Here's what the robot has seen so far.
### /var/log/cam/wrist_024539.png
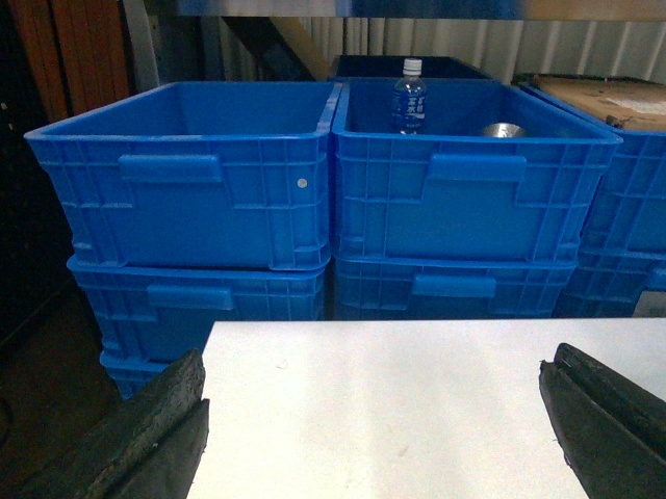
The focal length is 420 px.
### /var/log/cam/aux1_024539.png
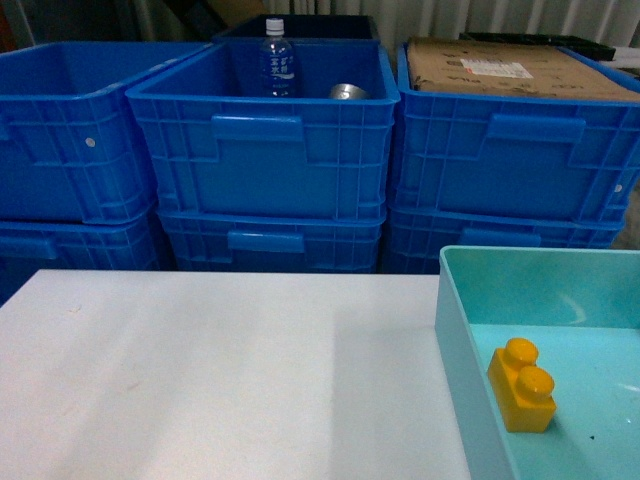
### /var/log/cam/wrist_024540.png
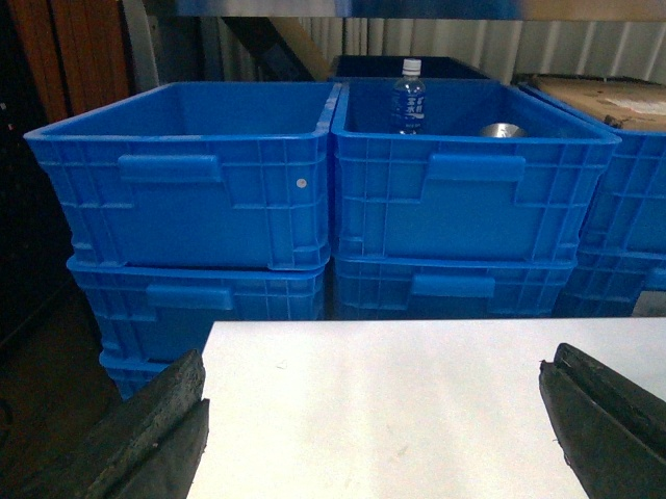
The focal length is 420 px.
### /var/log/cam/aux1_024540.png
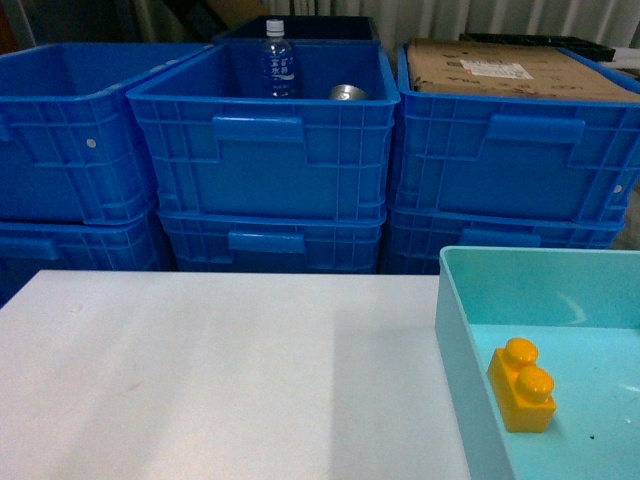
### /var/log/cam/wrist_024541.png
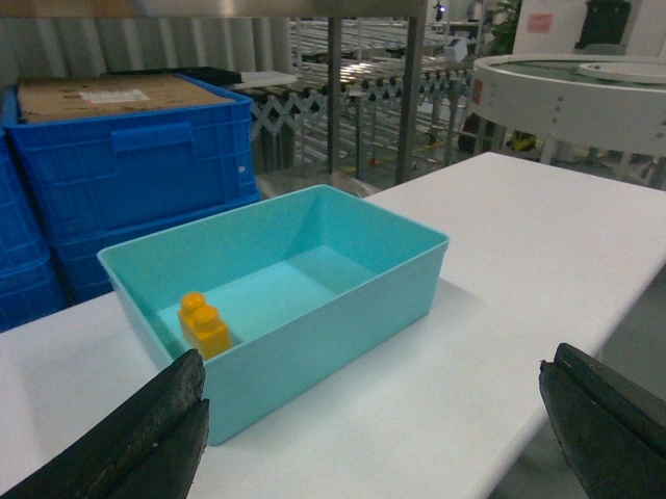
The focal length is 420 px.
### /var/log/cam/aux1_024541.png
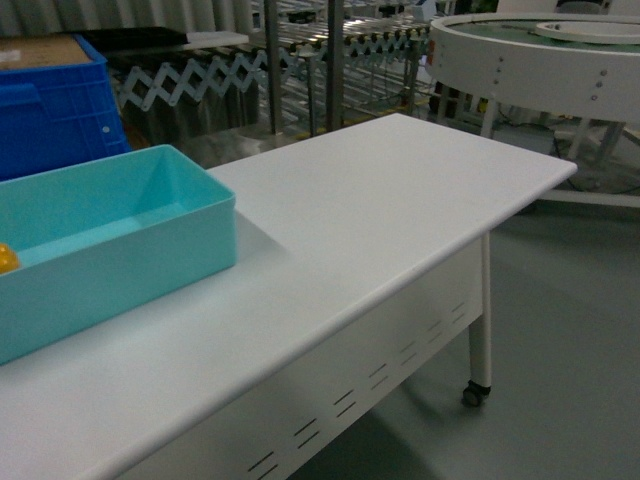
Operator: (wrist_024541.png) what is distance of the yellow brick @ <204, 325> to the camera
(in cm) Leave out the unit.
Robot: 41.7
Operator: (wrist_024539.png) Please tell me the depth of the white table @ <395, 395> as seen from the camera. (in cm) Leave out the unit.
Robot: 40.9
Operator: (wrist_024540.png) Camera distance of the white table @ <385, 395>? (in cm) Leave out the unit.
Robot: 41.1
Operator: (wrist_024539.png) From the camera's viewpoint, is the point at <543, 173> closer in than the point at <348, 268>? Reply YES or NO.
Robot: YES
